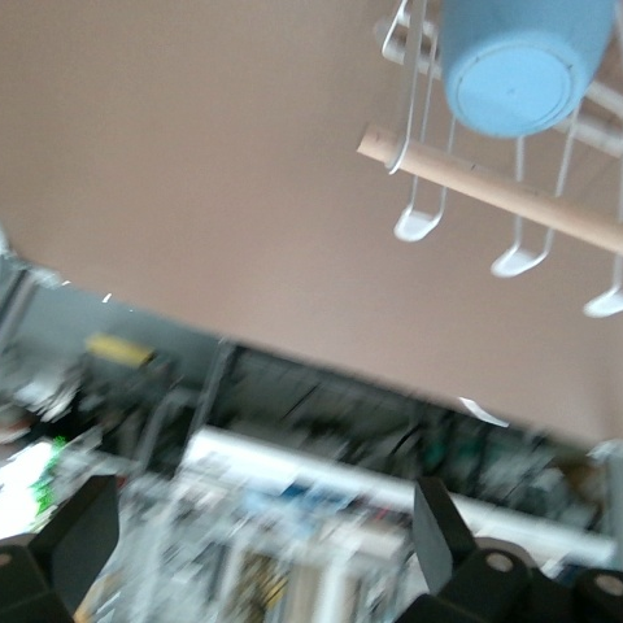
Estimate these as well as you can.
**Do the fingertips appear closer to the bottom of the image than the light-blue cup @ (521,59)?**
Yes

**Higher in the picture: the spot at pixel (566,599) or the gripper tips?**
The gripper tips

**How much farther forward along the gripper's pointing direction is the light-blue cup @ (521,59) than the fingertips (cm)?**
3.3 cm

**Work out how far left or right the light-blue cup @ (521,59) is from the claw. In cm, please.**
Right 9.3 cm

